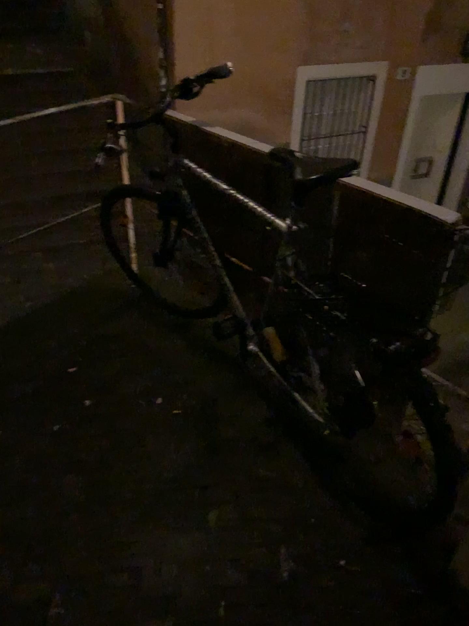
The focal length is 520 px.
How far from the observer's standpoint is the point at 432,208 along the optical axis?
1.35m

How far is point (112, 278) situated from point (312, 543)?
170 centimetres

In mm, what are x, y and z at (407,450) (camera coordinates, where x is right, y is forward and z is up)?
(485, 1445, -399)

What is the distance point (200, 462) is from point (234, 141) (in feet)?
3.70

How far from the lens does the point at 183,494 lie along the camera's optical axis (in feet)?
5.44

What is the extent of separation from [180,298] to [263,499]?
1.08m

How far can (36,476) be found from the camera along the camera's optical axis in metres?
1.69

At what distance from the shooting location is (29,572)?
1.42m

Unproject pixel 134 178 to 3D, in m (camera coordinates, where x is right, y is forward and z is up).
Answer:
(-0.39, 2.05, 0.50)

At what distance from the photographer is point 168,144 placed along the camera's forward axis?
1.78 m

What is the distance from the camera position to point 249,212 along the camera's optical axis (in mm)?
1974

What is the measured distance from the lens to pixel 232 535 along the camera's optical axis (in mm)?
1542

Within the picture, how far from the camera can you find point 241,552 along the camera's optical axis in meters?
1.50

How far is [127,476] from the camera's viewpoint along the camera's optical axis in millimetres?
1705

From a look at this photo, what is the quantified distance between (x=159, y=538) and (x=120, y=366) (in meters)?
0.80

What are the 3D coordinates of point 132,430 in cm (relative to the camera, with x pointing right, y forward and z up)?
(-37, 187, -45)
